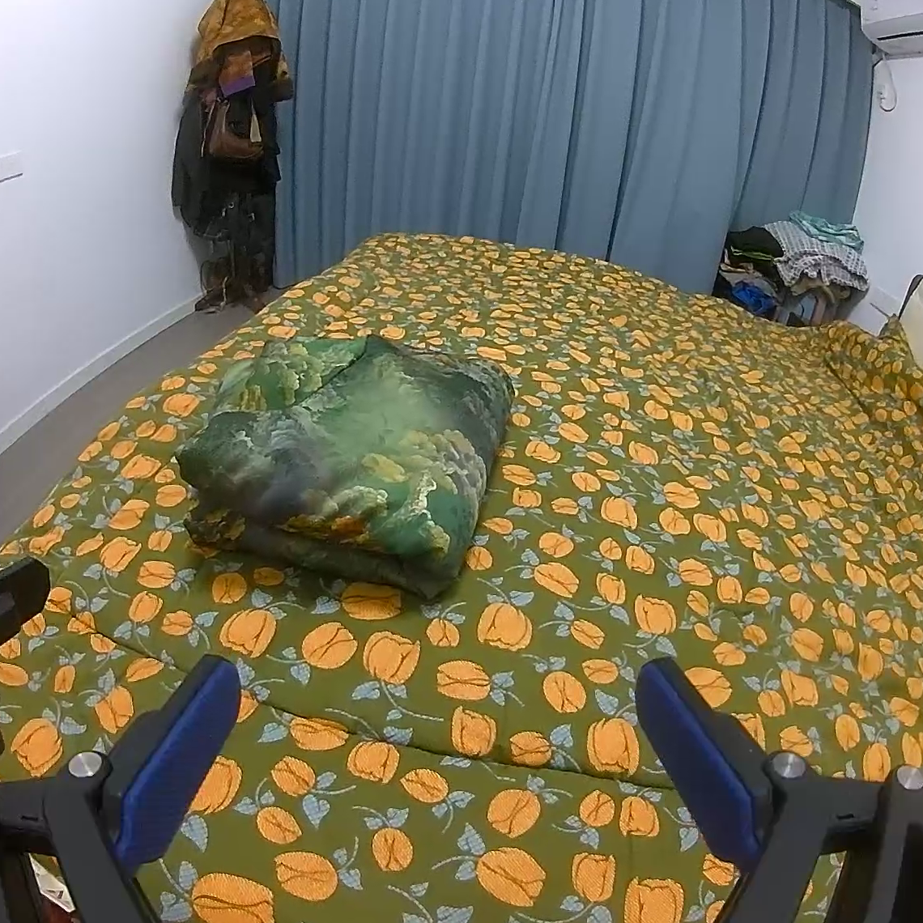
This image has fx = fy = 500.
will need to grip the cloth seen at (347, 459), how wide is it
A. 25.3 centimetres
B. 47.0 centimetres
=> A
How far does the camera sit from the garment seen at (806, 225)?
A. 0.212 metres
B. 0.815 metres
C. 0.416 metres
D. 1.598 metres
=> D
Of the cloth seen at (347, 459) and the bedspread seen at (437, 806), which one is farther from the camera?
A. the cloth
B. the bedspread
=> A
